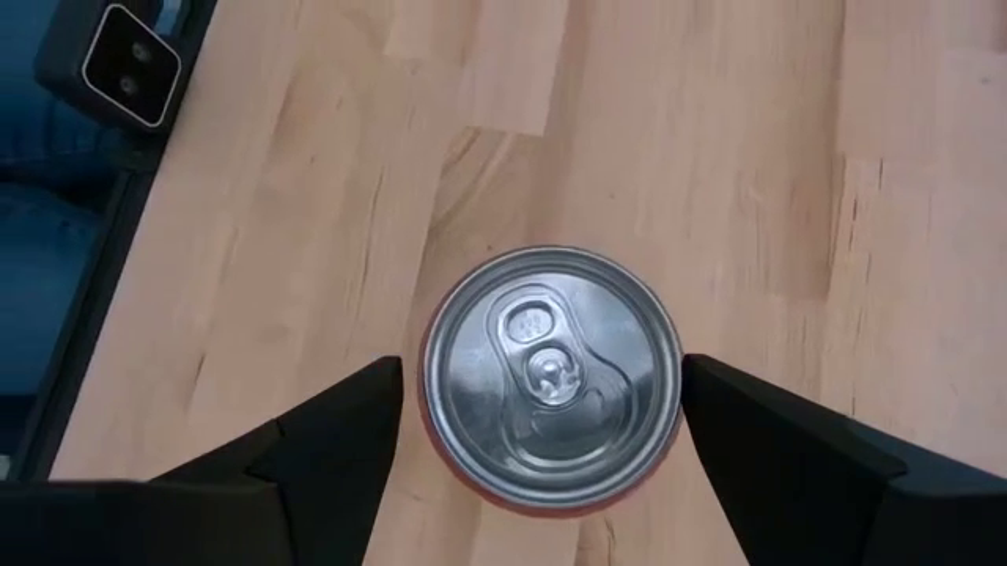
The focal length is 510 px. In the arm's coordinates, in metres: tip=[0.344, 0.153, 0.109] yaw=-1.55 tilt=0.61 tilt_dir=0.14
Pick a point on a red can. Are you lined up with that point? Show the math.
Red can: pixel (551, 378)
Spot straight below the gripper: (548, 372)
Gap right in the image ≈ 0.001 m
Gap up in the image ≈ -0.002 m
Image right, in the arm's axes = (cos(yaw), sin(yaw)) = (cos(-1.55), sin(-1.55)) = (0.021, -1.000)
Image up, in the arm's axes = (-sin(yaw), cos(yaw)) = (1.000, 0.021)
Move = gap right × image right + gap up × image up = 0.001 × (0.021, -1.000) + (-0.002) × (1.000, 0.021) = (-0.002, -0.001) m
Goal = tip + move = (0.344, 0.153) + (-0.002, -0.001) = (0.342, 0.152) m
Distance to move = √((-0.002)² + (-0.001)²) = 0.002 m
Lined up (within 0.02 m)? 0.002 < 0.02, so yes
